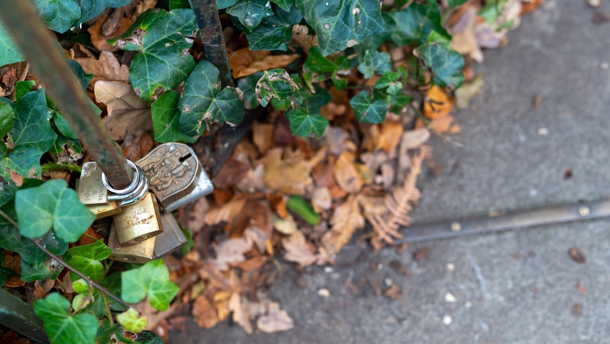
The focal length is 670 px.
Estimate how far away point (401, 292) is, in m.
0.757
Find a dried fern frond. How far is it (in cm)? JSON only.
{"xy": [398, 203], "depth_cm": 78.4}
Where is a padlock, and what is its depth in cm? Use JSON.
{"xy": [175, 175], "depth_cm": 61.2}
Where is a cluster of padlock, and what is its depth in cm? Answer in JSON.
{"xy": [146, 201], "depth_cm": 58.9}
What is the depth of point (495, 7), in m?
0.819
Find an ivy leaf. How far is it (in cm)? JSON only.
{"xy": [159, 50], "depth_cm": 61.1}
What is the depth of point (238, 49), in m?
0.687
